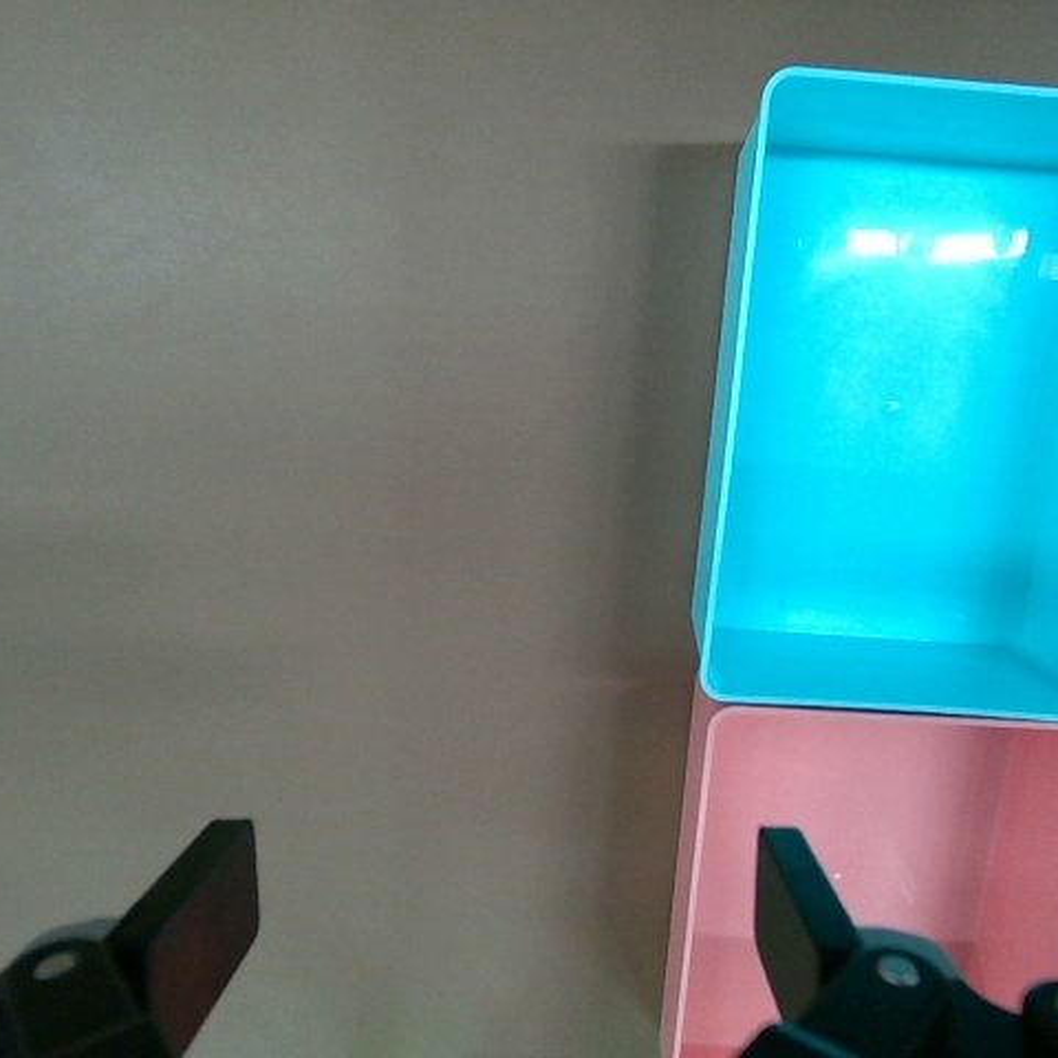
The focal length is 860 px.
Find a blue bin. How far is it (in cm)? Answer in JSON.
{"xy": [977, 276], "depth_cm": 51.4}
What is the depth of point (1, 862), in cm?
59.1
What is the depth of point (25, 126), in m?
0.49
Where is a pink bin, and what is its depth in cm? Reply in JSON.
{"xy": [957, 832], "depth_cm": 58.6}
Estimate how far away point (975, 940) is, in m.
0.60
